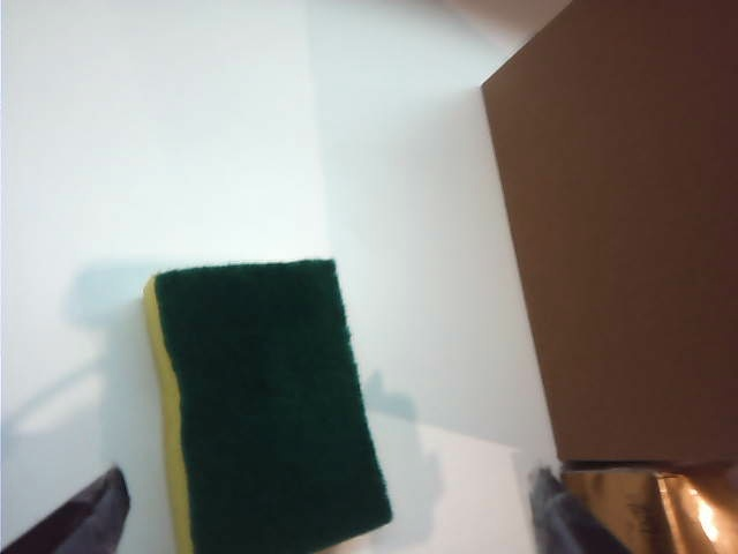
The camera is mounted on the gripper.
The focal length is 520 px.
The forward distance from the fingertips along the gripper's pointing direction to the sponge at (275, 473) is 5.6 cm.
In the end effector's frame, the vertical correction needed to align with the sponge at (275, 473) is 6.1 cm down.
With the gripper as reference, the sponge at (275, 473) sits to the left.
